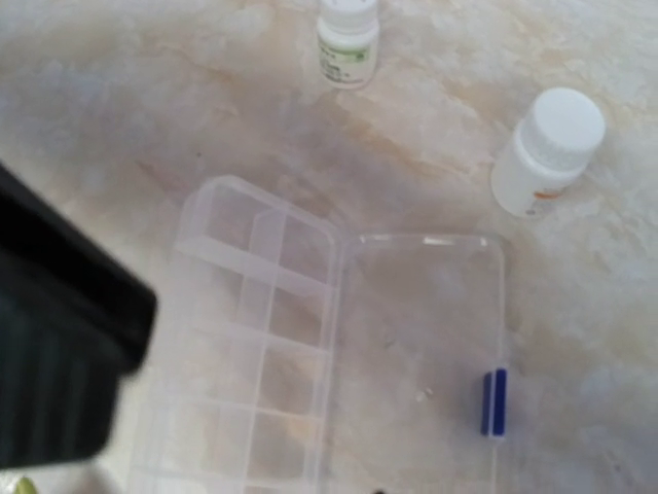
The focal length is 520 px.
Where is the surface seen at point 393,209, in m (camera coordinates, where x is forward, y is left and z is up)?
(0.234, -0.031, 0.017)

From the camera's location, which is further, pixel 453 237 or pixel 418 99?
pixel 418 99

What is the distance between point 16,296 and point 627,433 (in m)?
0.227

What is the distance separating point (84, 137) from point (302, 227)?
0.409 feet

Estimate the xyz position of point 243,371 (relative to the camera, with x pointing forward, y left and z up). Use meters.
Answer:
(0.207, 0.033, -0.050)

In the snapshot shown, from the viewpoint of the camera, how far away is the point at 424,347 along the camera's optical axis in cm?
21.0

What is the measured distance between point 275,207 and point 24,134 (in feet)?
0.478

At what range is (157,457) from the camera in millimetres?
194

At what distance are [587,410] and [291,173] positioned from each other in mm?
166

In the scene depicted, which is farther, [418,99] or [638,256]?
[418,99]

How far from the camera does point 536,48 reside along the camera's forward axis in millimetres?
270

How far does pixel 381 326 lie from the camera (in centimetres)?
21.3

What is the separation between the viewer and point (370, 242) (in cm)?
22.8

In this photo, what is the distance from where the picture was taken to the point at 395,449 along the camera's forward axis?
0.195 m

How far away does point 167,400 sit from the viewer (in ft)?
0.665

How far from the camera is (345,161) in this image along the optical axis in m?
0.244

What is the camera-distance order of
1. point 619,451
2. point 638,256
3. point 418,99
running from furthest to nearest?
point 418,99 > point 638,256 > point 619,451

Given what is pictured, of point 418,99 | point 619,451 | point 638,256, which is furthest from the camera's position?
point 418,99

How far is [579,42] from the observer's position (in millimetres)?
273

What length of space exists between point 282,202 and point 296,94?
6.2 cm

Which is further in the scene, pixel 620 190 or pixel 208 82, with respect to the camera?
pixel 208 82

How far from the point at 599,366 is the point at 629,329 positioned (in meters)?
0.023

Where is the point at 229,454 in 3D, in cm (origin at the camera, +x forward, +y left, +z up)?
(19.5, 3.7, -8.1)
